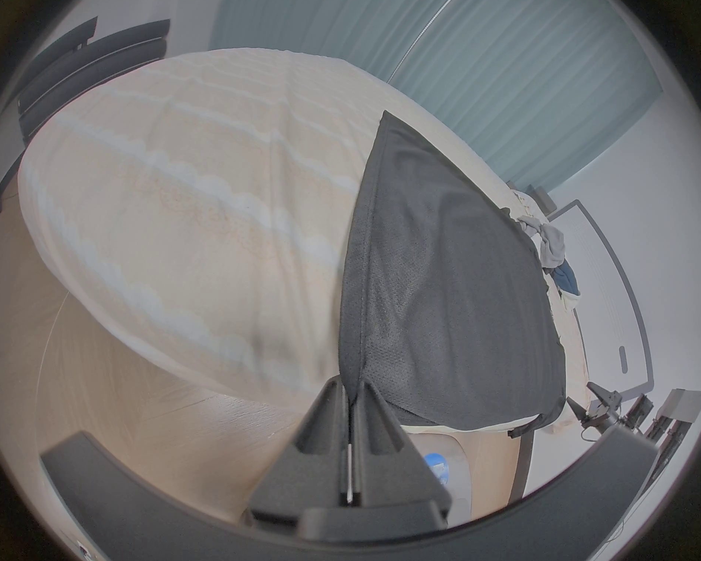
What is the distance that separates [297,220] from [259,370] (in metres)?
0.090

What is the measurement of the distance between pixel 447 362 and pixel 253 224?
0.592ft

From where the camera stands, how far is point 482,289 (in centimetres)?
22.1

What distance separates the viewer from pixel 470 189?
319 millimetres

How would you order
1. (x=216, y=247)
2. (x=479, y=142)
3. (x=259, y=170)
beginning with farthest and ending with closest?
1. (x=479, y=142)
2. (x=259, y=170)
3. (x=216, y=247)

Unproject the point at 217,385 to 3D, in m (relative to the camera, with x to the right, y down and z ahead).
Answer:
(-0.078, 0.062, 0.091)

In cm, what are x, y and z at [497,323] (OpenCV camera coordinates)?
(19.5, 5.7, 21.6)

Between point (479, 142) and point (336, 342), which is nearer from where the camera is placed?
point (336, 342)

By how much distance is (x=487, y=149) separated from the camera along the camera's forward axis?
1.175 meters

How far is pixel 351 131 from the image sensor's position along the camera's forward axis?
0.696 feet

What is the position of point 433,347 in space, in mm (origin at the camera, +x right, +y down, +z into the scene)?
(67, 54, 144)

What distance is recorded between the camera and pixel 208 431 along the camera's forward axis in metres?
0.299

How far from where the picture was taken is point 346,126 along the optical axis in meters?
0.213

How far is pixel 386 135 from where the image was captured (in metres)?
0.246

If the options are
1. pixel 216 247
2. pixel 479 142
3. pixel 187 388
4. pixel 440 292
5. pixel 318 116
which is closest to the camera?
pixel 216 247

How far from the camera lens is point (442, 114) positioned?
3.429 feet

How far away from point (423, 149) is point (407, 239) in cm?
23.6

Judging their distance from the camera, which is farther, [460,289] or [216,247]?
[460,289]

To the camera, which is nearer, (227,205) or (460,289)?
(227,205)

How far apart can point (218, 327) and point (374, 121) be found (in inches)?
14.69

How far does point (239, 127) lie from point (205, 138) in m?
0.035

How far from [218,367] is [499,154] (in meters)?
2.022

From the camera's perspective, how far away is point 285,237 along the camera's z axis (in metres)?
0.108
